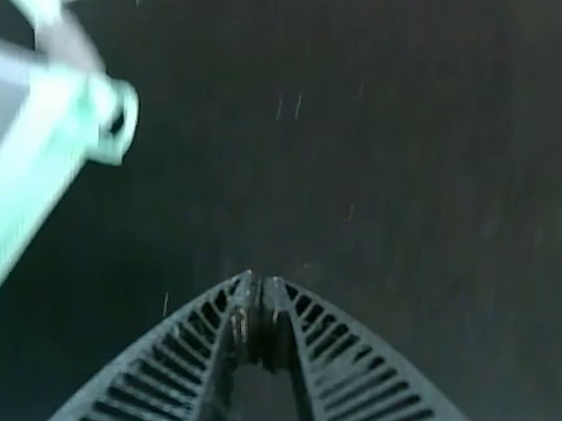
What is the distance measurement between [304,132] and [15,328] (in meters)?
0.125

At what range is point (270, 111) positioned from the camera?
235mm

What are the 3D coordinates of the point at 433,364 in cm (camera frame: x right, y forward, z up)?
(5.3, 19.5, -5.3)

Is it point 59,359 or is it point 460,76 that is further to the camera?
point 460,76

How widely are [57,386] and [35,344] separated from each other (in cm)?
1.5

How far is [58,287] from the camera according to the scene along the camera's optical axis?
0.620 ft

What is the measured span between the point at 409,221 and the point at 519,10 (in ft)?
0.500

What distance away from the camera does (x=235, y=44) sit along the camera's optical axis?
0.250 meters

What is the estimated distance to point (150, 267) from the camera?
19.6 centimetres

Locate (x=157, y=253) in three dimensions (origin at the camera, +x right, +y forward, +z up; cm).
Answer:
(-4.3, 19.9, -1.5)

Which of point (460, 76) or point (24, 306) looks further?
point (460, 76)

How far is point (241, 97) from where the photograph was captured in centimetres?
23.6

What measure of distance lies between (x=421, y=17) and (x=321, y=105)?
0.084 meters

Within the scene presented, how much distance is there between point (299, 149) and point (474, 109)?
8.8 centimetres

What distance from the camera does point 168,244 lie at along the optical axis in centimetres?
20.1

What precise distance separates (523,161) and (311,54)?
10.5cm

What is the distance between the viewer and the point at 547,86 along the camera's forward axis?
27.1cm

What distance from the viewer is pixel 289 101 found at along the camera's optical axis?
0.783 feet

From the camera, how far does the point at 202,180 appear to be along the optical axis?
0.704 ft

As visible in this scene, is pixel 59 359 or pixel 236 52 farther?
pixel 236 52

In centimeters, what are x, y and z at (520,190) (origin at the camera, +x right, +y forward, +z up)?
(10.2, 23.9, 0.9)
